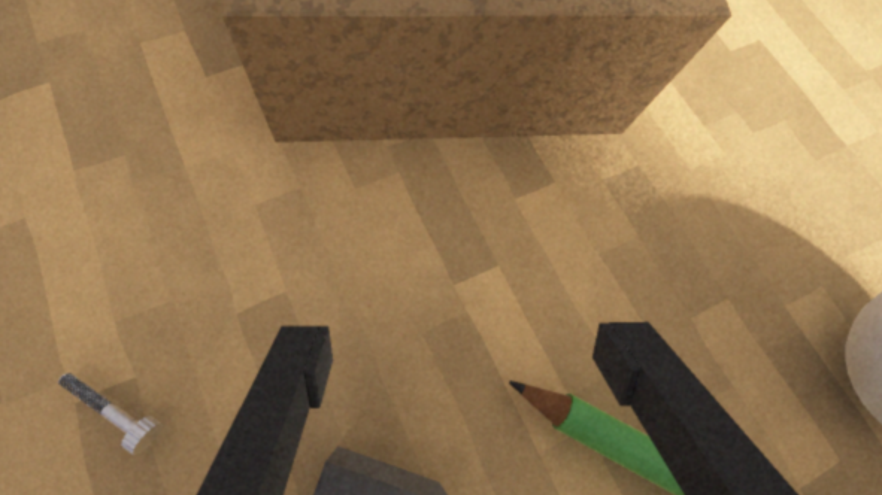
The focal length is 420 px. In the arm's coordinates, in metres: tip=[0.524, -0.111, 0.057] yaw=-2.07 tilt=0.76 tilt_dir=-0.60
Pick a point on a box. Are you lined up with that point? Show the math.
Box: at (464, 15)
Spot straight below the gripper: (443, 352)
Error right in the image ≈ 0.000 m
Error up in the image ≈ 0.077 m
Image right, in the arm's axes = (cos(yaw), sin(yaw)) = (cos(-2.07), sin(-2.07)) = (-0.479, -0.878)
Image up, in the arm's axes = (-sin(yaw), cos(yaw)) = (0.878, -0.479)
Move = error right × image right + error up × image up = 0.000 × (-0.479, -0.878) + 0.077 × (0.878, -0.479) = (0.068, -0.037) m
Target = tip + move = (0.524, -0.111) + (0.068, -0.037) = (0.592, -0.148) m
Length of the move = √(0.068² + (-0.037)²) = 0.077 m
Lined up (within 0.02 m)? 0.077 ≥ 0.02, so no
